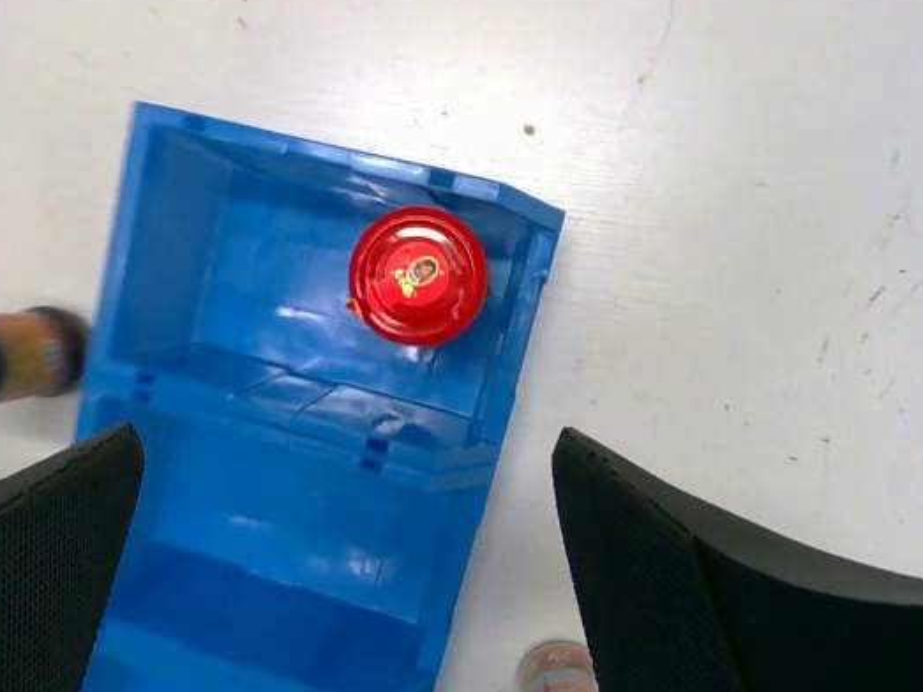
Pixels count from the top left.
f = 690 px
* **the red-marked cap at column 419, row 265 left/right of gripper:** right
* **the red-marked cap at column 419, row 265 offset from the fingertips along pointing direction (mm):** 161
